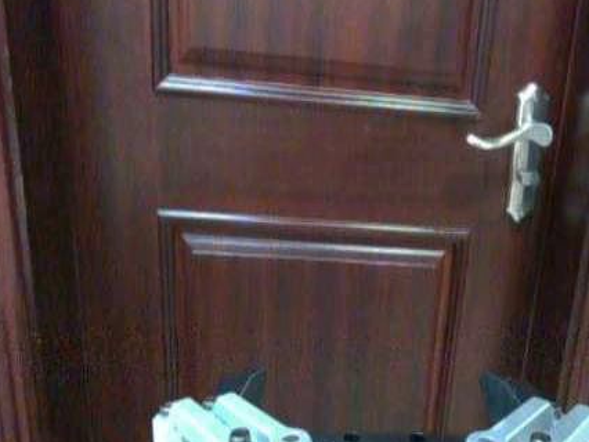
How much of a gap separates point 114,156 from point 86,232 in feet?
0.31

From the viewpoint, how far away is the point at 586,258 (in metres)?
0.54

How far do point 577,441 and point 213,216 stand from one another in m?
0.57

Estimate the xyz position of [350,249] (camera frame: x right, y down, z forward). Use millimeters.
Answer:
(84, 31, 656)

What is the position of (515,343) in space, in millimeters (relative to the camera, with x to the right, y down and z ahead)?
(350, 146, 673)

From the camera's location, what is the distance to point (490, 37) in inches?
23.05

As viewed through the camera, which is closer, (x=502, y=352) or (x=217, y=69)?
(x=217, y=69)

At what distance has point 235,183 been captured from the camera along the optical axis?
646mm

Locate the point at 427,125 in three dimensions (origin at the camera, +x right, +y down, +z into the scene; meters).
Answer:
(0.187, -0.101, 0.613)

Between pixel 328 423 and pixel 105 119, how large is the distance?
1.536 ft

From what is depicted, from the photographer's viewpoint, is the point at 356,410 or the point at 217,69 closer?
the point at 217,69

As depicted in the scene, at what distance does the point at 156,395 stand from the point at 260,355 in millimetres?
168

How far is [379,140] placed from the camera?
622mm

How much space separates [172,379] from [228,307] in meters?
0.13

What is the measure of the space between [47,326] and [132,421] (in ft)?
0.61

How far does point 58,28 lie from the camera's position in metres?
0.61

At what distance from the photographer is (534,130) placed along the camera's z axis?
56.0 centimetres

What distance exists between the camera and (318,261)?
66.3 centimetres

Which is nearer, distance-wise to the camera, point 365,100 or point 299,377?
point 365,100

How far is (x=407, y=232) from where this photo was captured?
0.65 metres

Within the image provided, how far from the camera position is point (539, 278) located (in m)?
0.63
